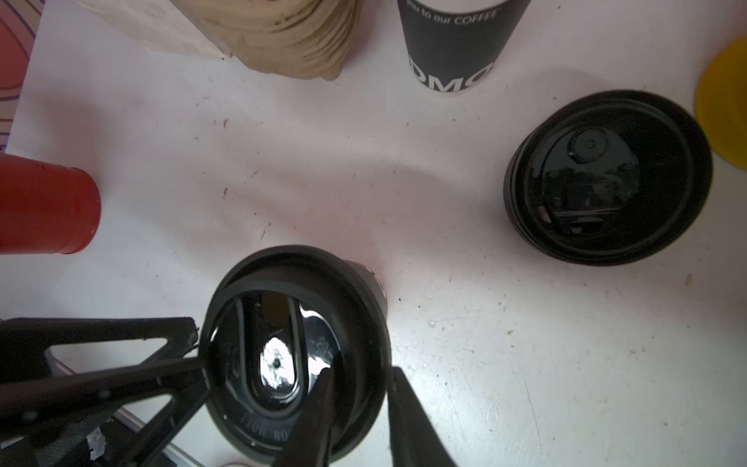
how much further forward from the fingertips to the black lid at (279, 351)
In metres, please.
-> 0.013 m
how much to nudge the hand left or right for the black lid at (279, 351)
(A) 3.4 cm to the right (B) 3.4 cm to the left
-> B
